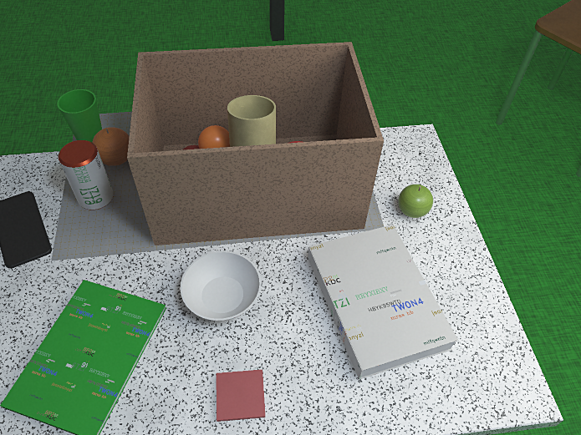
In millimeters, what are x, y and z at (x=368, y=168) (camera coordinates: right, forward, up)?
(124, 834, 79)

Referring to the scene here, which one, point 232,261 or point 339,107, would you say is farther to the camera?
point 339,107

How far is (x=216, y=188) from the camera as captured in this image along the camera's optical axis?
829mm

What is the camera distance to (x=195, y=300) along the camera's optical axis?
849 mm

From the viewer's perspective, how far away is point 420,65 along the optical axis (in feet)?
8.04

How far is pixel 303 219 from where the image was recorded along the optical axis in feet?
3.01

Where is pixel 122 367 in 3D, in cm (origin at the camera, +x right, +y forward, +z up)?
(-25.0, 77.8, -22.4)

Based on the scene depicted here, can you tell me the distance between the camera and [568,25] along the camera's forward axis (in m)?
1.85

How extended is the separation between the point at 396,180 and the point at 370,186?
0.19 meters

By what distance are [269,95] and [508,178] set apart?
133.5 centimetres

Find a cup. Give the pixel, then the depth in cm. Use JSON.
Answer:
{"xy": [84, 119], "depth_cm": 100.4}

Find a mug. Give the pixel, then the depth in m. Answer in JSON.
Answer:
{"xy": [252, 127], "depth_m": 0.843}

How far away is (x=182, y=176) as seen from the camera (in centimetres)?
80.0

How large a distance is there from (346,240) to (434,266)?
0.16m

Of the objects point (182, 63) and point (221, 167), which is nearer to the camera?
point (221, 167)

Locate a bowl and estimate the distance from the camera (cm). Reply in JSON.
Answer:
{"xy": [221, 285], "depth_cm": 87.6}

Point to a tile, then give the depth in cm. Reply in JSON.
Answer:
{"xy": [240, 395], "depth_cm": 76.0}

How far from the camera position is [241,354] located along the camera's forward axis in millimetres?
806

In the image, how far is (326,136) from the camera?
1.11m

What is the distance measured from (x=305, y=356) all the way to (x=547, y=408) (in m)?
0.36

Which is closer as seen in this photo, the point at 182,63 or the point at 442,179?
the point at 182,63
